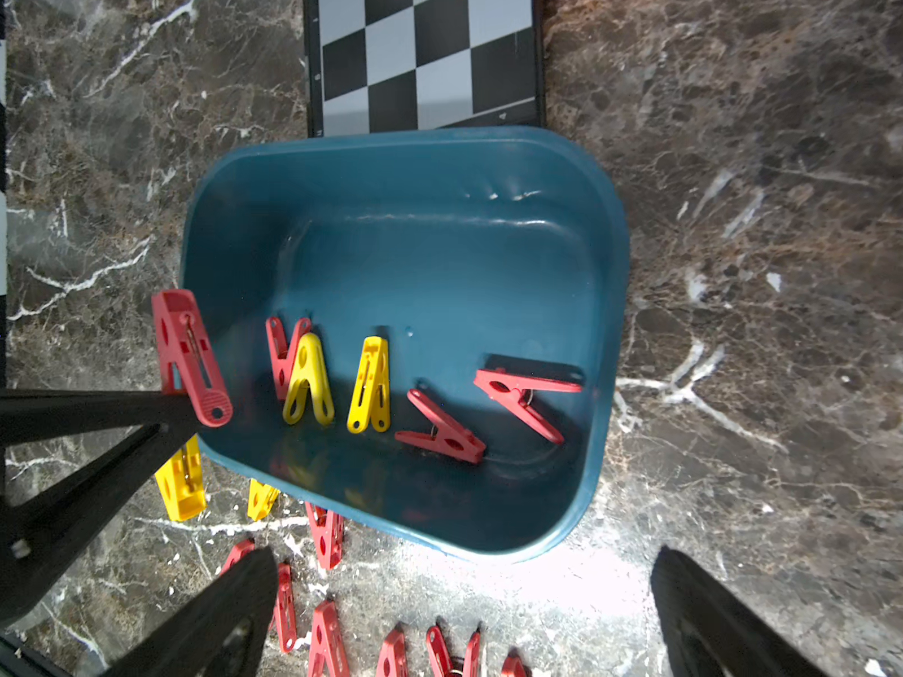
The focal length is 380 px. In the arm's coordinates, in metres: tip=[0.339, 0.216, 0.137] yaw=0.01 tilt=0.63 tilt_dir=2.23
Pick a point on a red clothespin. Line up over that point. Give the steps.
Red clothespin: pixel (450, 440)
Spot straight below the gripper: (551, 455)
Gap right in the picture ≈ -0.057 m
Gap up in the picture ≈ 0.004 m
Picture right, in the arm's axes = (cos(yaw), sin(yaw)) = (cos(0.01), sin(0.01)) = (1.000, 0.010)
Picture up, in the arm's axes = (-sin(yaw), cos(yaw)) = (-0.010, 1.000)
Move = gap right * picture right + gap up * picture up = -0.057 * (1.000, 0.010) + 0.004 * (-0.010, 1.000) = (-0.057, 0.003) m
Goal = tip + move = (0.339, 0.216) + (-0.057, 0.003) = (0.282, 0.219) m
Length of the move = sqrt((-0.057)^2 + 0.003^2) = 0.057 m
Lined up before moving (within 0.02 m)? 0.057 >= 0.02, so no
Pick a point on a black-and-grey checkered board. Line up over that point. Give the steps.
Black-and-grey checkered board: pixel (412, 64)
Spot straight below the gripper: (551, 455)
Gap right in the picture ≈ -0.070 m
Gap up in the picture ≈ 0.198 m
Picture right, in the arm's axes = (cos(yaw), sin(yaw)) = (cos(0.01), sin(0.01)) = (1.000, 0.010)
Picture up, in the arm's axes = (-sin(yaw), cos(yaw)) = (-0.010, 1.000)
Move = gap right * picture right + gap up * picture up = -0.070 * (1.000, 0.010) + 0.198 * (-0.010, 1.000) = (-0.072, 0.197) m
Goal = tip + move = (0.339, 0.216) + (-0.072, 0.197) = (0.267, 0.413) m
Length of the move = sqrt((-0.072)^2 + 0.197^2) = 0.210 m
Lined up before moving (within 0.02 m)? 0.210 >= 0.02, so no
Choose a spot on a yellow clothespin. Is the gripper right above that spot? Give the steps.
Yellow clothespin: pixel (371, 384)
Spot straight below the gripper: (551, 455)
Gap right in the picture ≈ -0.107 m
Gap up in the picture ≈ 0.032 m
Picture right, in the arm's axes = (cos(yaw), sin(yaw)) = (cos(0.01), sin(0.01)) = (1.000, 0.010)
Picture up, in the arm's axes = (-sin(yaw), cos(yaw)) = (-0.010, 1.000)
Move = gap right * picture right + gap up * picture up = -0.107 * (1.000, 0.010) + 0.032 * (-0.010, 1.000) = (-0.107, 0.031) m
Goal = tip + move = (0.339, 0.216) + (-0.107, 0.031) = (0.232, 0.247) m
Length of the move = sqrt((-0.107)^2 + 0.031^2) = 0.111 m
Lined up (within 0.02 m)? 0.111 >= 0.02, so no
